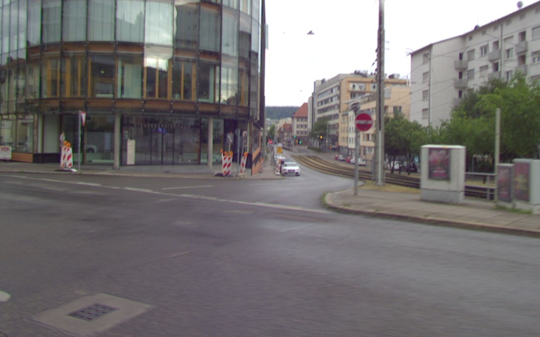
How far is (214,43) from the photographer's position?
2862 cm

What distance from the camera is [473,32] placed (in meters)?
62.3

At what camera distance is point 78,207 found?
10938 millimetres

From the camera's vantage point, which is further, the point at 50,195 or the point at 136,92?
the point at 136,92

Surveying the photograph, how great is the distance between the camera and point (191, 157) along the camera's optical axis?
35.1 m

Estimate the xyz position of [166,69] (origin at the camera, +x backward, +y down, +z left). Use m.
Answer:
(-30.64, -6.60, 7.10)

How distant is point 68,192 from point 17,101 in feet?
59.9

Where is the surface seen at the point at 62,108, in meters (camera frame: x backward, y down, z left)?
(-26.79, -3.51, 12.24)

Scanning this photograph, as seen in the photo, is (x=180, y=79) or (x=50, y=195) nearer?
(x=50, y=195)

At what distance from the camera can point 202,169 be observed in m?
29.3

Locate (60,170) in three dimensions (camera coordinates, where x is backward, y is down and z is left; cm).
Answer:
(-2699, 8, 1232)

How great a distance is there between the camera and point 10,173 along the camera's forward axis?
23916mm

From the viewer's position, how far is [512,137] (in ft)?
87.4

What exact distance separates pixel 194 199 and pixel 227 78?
24.0 meters

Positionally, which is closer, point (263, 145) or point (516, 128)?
point (516, 128)

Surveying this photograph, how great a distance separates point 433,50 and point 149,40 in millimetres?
50345

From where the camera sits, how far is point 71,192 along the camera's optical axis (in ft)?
47.7

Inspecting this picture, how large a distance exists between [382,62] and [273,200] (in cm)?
1442

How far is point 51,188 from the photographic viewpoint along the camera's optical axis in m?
15.7

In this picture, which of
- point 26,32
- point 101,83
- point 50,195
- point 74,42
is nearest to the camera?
point 50,195

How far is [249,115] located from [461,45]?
47.2 metres

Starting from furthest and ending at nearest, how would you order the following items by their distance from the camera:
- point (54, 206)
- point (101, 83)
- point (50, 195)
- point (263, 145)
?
point (263, 145) > point (101, 83) > point (50, 195) > point (54, 206)

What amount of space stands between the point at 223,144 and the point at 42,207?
21.8 metres
